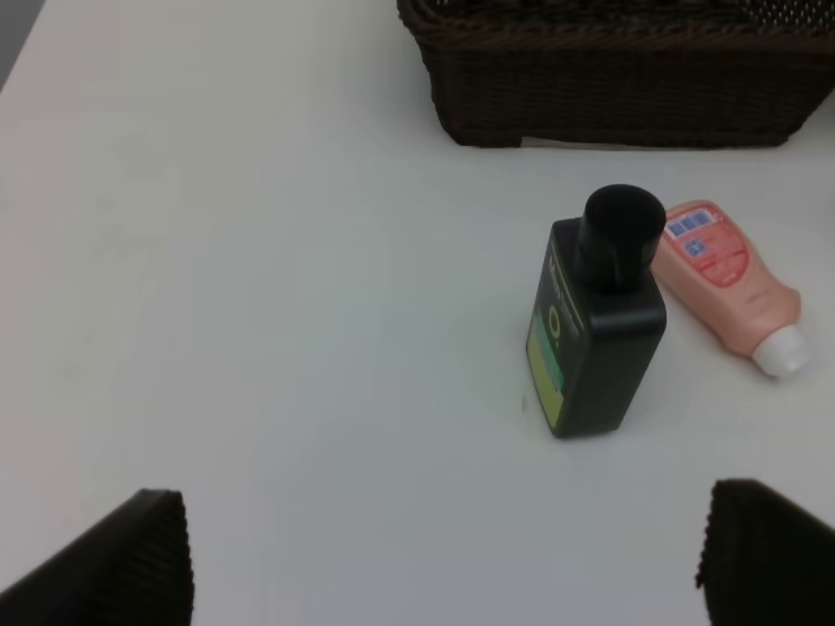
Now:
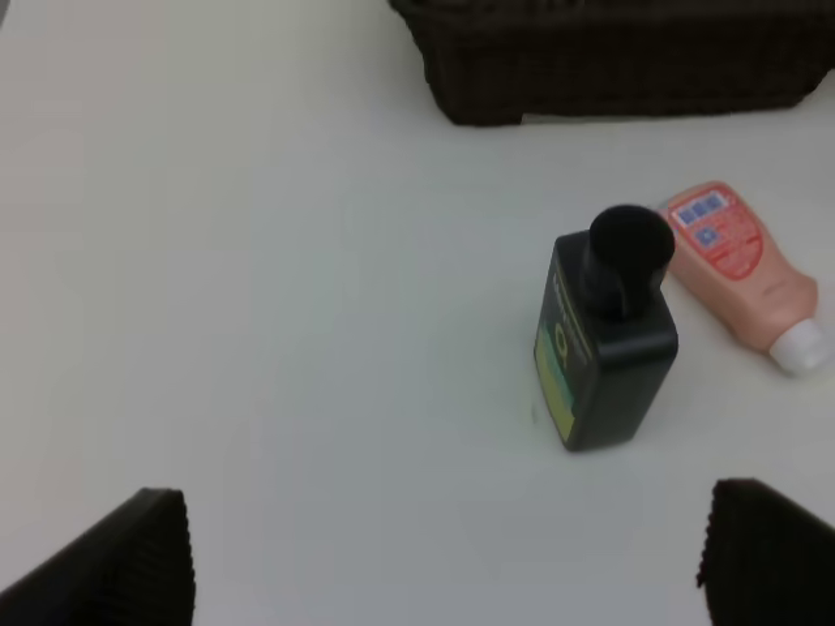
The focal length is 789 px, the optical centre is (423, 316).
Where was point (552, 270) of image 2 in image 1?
[548, 254]
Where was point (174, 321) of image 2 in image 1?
[180, 301]
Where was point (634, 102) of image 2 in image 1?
[629, 130]
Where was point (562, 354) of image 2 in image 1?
[555, 335]
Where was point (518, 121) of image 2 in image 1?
[518, 145]
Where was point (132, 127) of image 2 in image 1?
[154, 128]
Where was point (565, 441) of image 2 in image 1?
[553, 427]
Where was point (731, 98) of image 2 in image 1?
[720, 132]
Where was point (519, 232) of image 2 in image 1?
[517, 240]
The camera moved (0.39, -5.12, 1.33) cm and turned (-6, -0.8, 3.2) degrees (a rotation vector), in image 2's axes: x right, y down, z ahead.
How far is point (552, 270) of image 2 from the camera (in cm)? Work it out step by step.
Same point in image 1: (548, 254)
Lens distortion: small
Corrected for the turn = (548, 254) rotated by (6, 0.8, -3.2) degrees = (555, 162)
Disparity in y = 162 - 270 = -108 px
Pixels from centre = 162 - 316 = -154 px
Depth = (focal length * move down - pixels from centre * move ahead) / disparity = (789 * (-5.12) - (-154) * 1.33) / (-108) = (-4039.68 - (-204.82)) / (-108) = -3834.86 / (-108) = 35.5 cm
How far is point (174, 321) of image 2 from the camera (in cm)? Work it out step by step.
Same point in image 1: (180, 301)
Lens distortion: small
Corrected for the turn = (180, 301) rotated by (6, 0.8, -3.2) degrees = (188, 232)
Disparity in y = 232 - 321 = -89 px
Pixels from centre = 232 - 316 = -84 px
Depth = (focal length * move down - pixels from centre * move ahead) / disparity = (789 * (-5.12) - (-84) * 1.33) / (-89) = (-4039.68 - (-111.72)) / (-89) = -3927.96 / (-89) = 44.1 cm
